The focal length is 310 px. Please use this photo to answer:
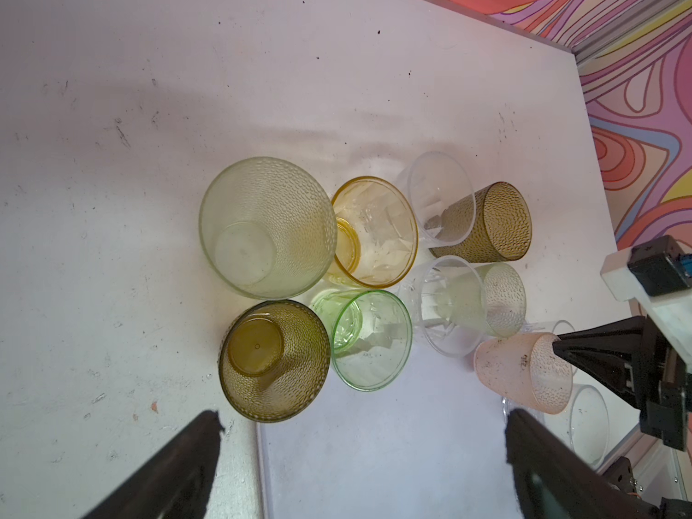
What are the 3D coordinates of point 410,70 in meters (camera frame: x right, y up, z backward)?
(0.086, 0.233, -0.399)

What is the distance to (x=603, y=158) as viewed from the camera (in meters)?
0.664

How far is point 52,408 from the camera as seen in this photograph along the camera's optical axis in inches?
8.50

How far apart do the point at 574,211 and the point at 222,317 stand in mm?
611

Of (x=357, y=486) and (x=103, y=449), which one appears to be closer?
(x=103, y=449)

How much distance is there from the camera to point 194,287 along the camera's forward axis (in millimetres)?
260

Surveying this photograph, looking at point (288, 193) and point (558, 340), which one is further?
point (558, 340)

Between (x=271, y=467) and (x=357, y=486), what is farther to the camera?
(x=357, y=486)

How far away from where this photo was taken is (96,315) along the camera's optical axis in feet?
0.757

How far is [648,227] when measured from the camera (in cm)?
62.2

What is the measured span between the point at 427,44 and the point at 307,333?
40.2 centimetres

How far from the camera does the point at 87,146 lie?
0.786 ft

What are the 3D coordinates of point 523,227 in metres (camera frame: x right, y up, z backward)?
(0.191, 0.032, -0.321)

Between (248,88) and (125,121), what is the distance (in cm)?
10.7

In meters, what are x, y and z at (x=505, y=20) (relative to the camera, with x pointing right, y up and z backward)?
(0.291, 0.406, -0.538)

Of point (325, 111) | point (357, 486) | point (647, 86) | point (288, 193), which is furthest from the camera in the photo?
point (647, 86)

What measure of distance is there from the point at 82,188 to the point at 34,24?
0.117 metres

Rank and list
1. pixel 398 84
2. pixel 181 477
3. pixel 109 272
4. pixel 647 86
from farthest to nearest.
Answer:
1. pixel 647 86
2. pixel 398 84
3. pixel 109 272
4. pixel 181 477

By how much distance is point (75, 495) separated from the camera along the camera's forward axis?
216mm

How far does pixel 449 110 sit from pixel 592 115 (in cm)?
49.3

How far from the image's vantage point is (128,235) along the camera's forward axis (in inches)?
9.61

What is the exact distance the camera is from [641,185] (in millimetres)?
618

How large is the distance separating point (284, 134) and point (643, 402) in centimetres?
40.0
